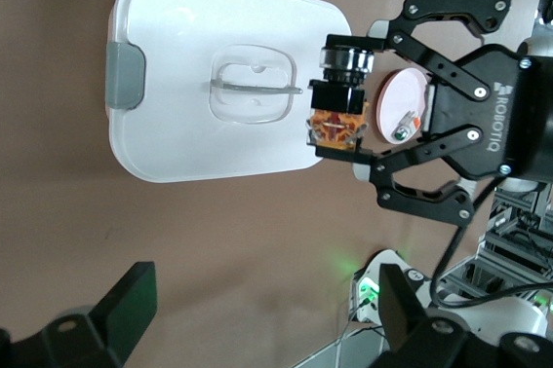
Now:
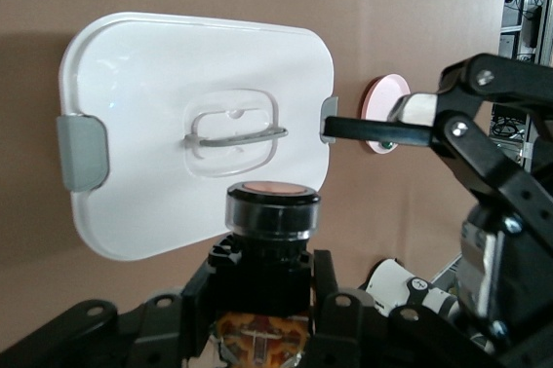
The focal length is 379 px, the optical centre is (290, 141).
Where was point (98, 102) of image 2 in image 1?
[142, 35]
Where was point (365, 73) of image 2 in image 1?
[386, 63]
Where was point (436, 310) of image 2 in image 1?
[428, 300]
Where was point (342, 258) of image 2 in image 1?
[344, 237]
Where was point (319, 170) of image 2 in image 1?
hidden
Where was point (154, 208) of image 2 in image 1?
[177, 138]
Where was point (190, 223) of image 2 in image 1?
[206, 159]
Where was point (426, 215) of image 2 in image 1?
hidden
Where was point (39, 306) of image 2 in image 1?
[67, 221]
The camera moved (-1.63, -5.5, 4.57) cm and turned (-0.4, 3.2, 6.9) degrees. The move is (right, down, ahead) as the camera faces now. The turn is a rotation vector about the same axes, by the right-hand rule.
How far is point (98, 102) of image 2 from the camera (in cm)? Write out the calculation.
Same point in image 1: (142, 35)
Lens distortion: small
Corrected for the turn = (142, 35) rotated by (0.4, -3.2, -6.9) degrees = (104, 50)
Parallax in y = 50 - 102 = -52 px
Pixels from centre = 50 - 141 = -91 px
Depth = (focal length * move down - pixels from centre * move ahead) / parallax = (379 * (-5.5) - (-91) * 4.57) / (-52) = (-2084.5 - (-415.87)) / (-52) = -1668.63 / (-52) = 32.1 cm
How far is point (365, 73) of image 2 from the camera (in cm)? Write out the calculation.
Same point in image 1: (386, 63)
Lens distortion: small
Corrected for the turn = (386, 63) rotated by (0.4, -3.2, -6.9) degrees = (354, 52)
Parallax in y = 52 - 73 = -21 px
Pixels from centre = 52 - 141 = -89 px
Depth = (focal length * move down - pixels from centre * move ahead) / parallax = (379 * (-5.5) - (-89) * 4.57) / (-21) = (-2084.5 - (-406.73)) / (-21) = -1677.77 / (-21) = 79.9 cm
